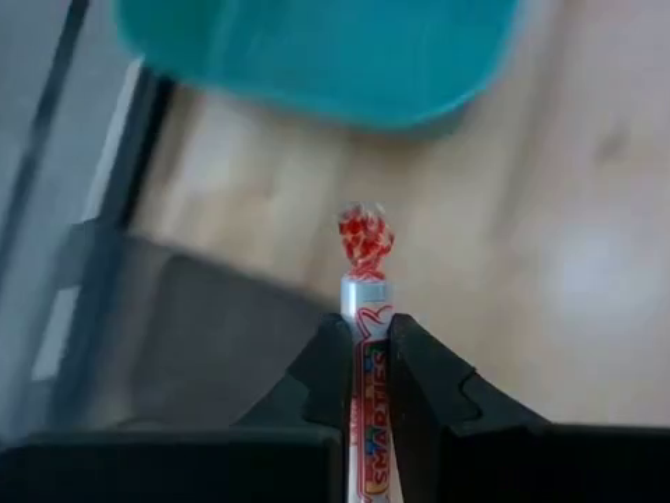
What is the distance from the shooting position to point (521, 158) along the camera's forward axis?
0.833 ft

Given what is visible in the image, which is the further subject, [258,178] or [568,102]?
[258,178]

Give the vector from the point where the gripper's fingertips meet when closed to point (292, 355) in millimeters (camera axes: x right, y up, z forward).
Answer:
(-33, -44, 168)

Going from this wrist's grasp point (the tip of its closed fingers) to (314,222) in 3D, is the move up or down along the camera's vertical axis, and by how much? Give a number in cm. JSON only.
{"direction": "up", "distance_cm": 3.8}

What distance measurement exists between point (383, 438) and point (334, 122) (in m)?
0.226

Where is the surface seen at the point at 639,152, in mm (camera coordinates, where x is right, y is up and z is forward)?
(159, 51, 240)

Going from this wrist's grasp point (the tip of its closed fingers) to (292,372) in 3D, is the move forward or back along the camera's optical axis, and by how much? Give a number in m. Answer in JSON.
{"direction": "back", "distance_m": 0.034}

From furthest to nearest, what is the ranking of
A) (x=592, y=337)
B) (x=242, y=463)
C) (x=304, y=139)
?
(x=304, y=139) → (x=592, y=337) → (x=242, y=463)

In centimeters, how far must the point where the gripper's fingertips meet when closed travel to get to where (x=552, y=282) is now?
17.5

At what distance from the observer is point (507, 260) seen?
0.252 m

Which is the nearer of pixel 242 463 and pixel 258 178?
pixel 242 463

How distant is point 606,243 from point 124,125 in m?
0.307

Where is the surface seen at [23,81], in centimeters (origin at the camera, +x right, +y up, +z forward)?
(-102.7, 55.8, 144.8)

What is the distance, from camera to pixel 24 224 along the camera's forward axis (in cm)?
135.8

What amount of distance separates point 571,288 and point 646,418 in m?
0.073

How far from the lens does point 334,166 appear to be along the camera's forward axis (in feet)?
0.920

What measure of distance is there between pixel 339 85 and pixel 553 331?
0.187 metres

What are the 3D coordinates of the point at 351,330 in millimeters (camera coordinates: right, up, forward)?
(3, -16, 94)

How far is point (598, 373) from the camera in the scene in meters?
0.237

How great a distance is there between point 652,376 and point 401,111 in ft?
0.634

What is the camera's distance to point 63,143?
1324 millimetres

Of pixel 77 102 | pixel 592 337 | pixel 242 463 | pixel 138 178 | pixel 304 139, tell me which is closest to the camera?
pixel 242 463

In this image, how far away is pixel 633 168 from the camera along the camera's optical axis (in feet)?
0.787

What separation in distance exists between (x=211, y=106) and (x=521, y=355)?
9.76 inches

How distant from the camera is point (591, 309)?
0.789 ft

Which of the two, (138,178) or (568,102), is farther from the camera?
(138,178)

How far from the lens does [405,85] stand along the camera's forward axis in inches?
10.52
